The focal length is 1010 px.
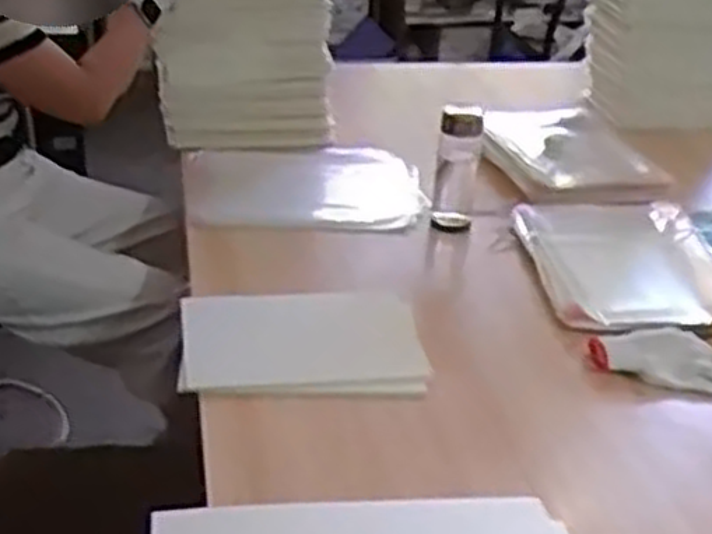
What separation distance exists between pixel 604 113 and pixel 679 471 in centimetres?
97.7

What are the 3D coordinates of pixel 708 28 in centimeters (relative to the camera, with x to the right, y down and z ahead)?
(64.9, -43.9, 189.2)

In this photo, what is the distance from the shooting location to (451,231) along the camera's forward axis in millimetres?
1518

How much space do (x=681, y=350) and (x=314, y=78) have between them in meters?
0.758

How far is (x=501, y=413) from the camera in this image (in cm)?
117.0

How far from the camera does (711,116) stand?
192.4cm

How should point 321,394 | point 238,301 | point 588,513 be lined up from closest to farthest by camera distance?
point 588,513
point 321,394
point 238,301

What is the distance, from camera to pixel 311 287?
141.3 cm

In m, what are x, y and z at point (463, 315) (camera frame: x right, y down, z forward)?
(0.141, 0.063, 1.328)

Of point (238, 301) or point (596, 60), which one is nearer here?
point (238, 301)

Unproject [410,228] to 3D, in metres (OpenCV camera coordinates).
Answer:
(0.081, -0.057, 1.509)

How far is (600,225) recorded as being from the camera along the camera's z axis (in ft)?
5.016

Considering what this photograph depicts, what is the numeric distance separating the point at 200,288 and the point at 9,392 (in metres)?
0.593

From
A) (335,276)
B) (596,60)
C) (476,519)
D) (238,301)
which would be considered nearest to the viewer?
(476,519)

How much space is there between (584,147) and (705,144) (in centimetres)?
32.9

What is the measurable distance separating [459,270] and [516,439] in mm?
357

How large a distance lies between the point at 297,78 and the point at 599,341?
2.272ft

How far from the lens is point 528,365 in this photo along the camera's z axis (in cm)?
124.0

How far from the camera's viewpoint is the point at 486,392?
1197 mm

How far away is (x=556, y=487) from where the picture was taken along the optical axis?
1.068 m

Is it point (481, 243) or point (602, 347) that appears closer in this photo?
point (602, 347)

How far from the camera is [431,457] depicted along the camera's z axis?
110.1cm

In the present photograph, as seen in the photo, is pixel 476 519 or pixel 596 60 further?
pixel 596 60
